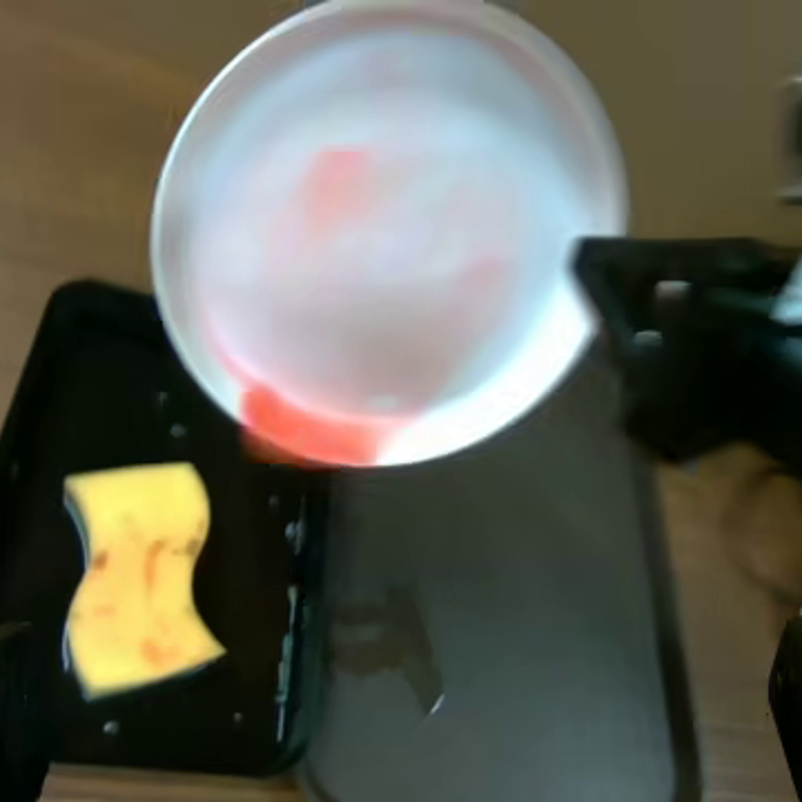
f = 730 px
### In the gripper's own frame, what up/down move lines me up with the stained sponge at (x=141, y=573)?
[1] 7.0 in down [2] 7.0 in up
1

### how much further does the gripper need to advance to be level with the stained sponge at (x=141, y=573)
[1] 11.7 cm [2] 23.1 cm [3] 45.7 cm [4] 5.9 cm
2

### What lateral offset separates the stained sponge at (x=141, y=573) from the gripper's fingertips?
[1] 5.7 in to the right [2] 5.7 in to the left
2

